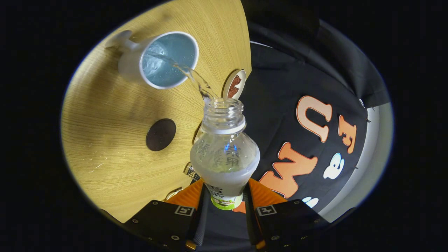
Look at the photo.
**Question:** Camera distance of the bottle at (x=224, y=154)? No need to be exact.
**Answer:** 8cm.

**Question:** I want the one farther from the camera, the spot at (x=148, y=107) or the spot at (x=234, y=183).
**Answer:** The spot at (x=148, y=107).

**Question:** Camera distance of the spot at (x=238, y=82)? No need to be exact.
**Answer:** 53cm.

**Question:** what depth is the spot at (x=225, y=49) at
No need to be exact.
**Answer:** 34cm.

